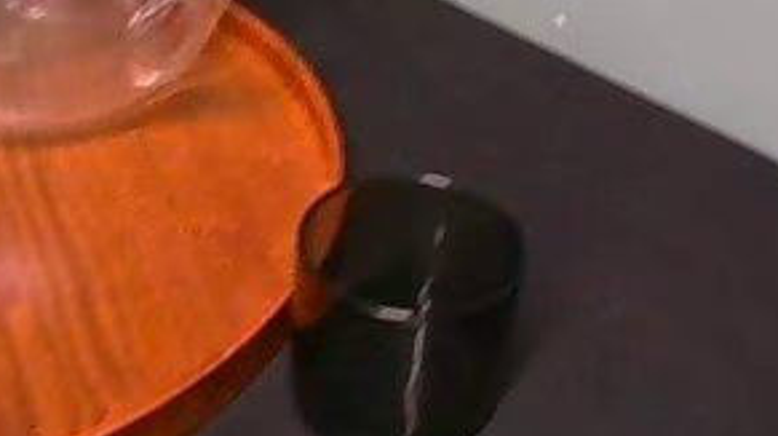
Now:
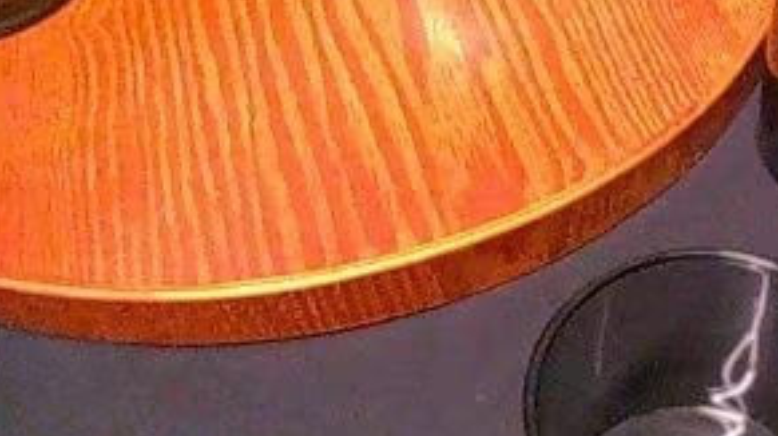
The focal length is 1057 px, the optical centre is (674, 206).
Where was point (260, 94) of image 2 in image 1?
out of view
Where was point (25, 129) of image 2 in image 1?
out of view
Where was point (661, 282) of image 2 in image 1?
out of view
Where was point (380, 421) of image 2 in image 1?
out of view
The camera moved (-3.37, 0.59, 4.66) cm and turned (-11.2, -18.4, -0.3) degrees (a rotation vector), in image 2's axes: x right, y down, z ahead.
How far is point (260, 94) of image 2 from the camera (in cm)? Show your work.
In image 1: out of view, so can't triangulate
Estimated depth ≈ 30.5 cm
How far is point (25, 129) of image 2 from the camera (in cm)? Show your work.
In image 1: out of view, so can't triangulate
Estimated depth ≈ 29.1 cm
